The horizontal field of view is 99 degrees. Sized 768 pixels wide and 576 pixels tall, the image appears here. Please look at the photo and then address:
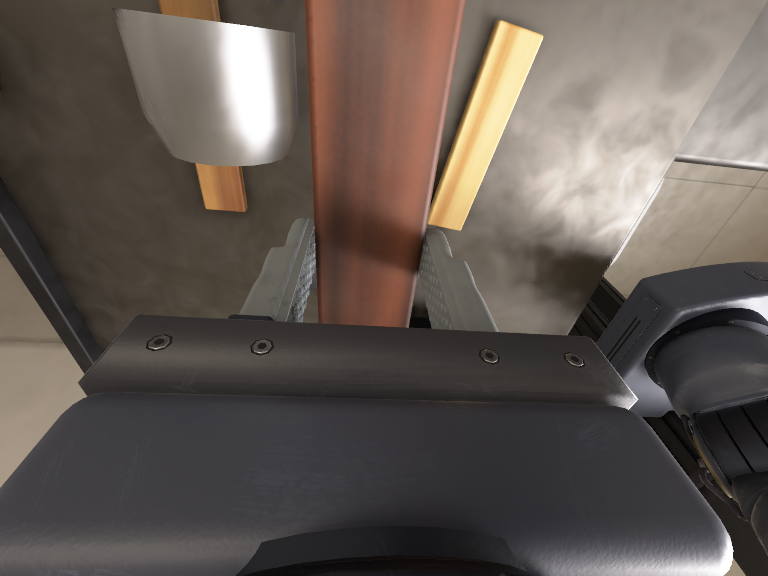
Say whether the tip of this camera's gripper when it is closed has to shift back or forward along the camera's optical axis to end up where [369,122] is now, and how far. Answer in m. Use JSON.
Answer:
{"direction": "back", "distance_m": 0.043}

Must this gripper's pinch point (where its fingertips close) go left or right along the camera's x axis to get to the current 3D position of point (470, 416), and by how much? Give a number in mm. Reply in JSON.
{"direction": "right", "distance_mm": 23}

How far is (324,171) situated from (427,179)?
4.1cm

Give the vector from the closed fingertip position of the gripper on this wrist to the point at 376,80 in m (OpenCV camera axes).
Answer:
(0.005, -0.048, -0.051)

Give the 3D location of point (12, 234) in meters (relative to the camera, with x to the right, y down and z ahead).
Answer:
(-0.462, -0.067, 0.407)

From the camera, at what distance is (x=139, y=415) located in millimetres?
54

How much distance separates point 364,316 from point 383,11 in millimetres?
124

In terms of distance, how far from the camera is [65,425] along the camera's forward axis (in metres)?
0.052

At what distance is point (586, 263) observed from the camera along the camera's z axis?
0.504 metres

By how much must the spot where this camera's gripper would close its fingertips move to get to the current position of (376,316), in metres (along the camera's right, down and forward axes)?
(0.003, 0.038, 0.012)

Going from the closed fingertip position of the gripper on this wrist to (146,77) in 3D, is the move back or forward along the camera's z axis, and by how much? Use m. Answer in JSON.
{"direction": "forward", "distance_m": 0.057}

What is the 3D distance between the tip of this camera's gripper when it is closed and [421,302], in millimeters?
383

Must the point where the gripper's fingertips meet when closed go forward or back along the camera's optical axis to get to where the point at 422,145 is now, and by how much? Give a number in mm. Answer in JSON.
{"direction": "back", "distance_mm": 38}

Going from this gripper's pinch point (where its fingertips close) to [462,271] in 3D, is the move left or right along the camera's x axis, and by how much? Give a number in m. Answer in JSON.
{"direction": "right", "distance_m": 0.038}

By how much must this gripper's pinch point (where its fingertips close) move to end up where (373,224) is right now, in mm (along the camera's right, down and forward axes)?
(3, -5, -19)

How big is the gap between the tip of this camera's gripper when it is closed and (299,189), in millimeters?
292

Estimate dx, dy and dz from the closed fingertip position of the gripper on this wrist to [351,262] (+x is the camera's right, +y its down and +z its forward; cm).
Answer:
(-0.8, 1.1, -0.8)

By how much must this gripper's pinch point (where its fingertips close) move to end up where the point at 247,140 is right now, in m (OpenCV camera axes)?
(-0.096, -0.089, 0.086)

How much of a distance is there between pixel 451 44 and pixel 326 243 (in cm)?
8.6

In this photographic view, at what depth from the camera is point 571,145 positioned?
15.71 inches
